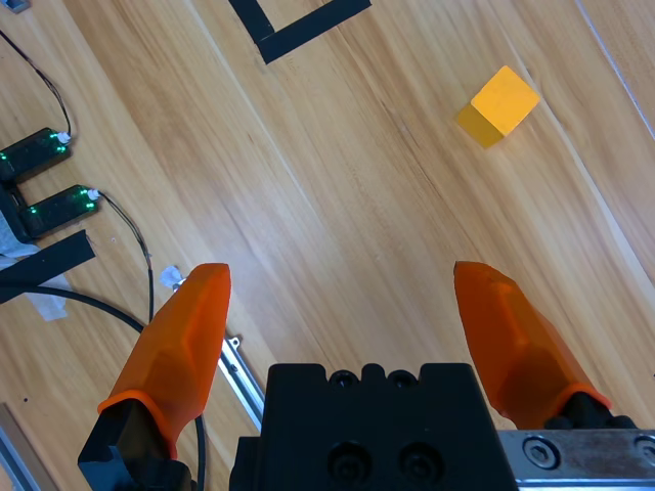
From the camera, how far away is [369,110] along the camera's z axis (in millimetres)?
337

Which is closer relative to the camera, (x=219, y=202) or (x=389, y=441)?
(x=389, y=441)

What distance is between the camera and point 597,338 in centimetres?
34.4

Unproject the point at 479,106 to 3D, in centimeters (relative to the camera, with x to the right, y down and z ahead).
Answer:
(11.4, -11.0, 29.9)

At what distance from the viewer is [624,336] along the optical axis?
13.54 inches

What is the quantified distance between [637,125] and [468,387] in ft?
1.25

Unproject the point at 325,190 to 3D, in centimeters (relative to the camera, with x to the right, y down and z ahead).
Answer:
(-0.1, -5.3, 33.7)

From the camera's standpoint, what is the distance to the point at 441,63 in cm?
33.7

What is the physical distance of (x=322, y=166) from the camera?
0.34m

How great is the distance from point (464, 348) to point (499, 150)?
17.1cm

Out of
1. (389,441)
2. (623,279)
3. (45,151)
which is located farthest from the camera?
(623,279)

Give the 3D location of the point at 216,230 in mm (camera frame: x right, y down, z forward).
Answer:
(-93, -20, 335)

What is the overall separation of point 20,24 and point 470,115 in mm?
375

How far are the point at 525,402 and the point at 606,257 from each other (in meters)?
0.31

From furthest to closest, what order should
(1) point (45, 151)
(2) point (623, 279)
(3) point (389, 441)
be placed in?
(2) point (623, 279) > (1) point (45, 151) > (3) point (389, 441)

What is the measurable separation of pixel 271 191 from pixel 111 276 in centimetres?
15.2

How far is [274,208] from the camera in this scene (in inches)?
13.23

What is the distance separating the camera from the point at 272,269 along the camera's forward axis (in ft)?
1.10

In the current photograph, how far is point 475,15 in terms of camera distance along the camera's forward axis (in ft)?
1.11

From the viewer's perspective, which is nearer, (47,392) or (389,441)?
(389,441)

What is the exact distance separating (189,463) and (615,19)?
1.713 ft

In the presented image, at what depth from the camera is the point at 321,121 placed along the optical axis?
336mm
